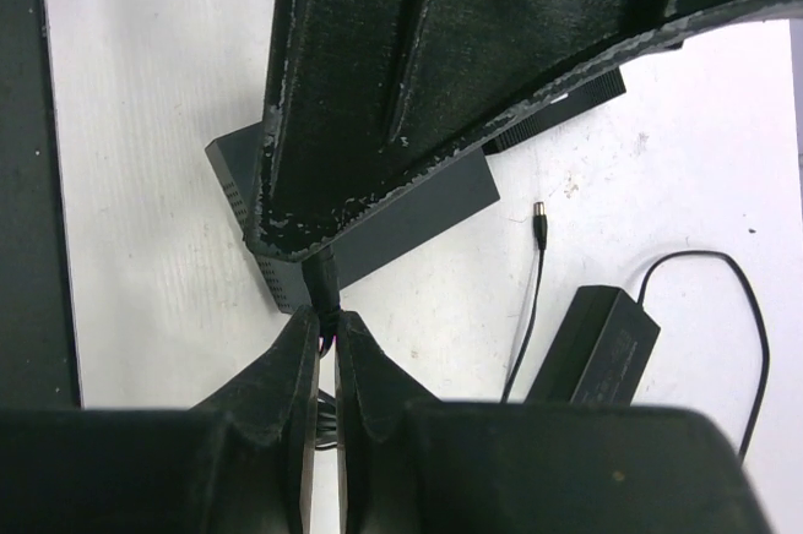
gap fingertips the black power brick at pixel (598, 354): 11 inches
